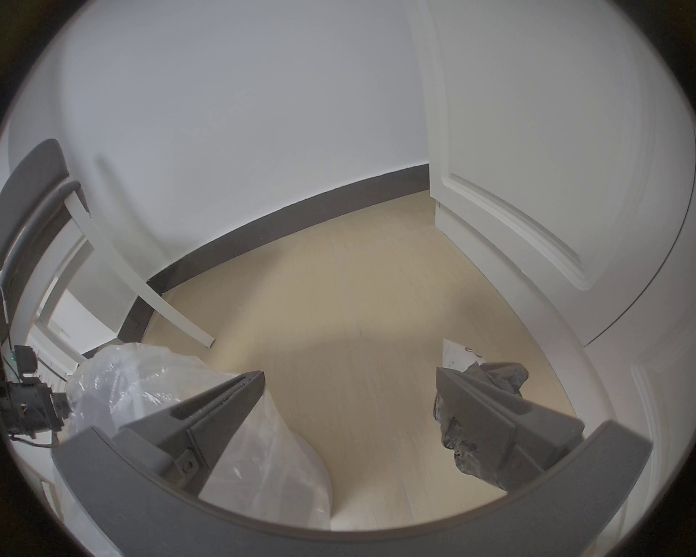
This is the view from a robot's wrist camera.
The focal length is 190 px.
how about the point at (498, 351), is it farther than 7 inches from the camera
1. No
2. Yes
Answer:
2
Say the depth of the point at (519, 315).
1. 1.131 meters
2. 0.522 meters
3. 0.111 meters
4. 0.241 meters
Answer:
4
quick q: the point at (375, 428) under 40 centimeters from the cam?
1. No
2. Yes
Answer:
2
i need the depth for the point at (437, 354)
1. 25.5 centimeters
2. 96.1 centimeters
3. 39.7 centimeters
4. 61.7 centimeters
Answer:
1
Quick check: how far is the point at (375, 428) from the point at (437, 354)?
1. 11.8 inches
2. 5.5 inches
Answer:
2
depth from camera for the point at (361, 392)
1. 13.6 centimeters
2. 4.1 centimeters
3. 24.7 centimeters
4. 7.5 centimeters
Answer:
3
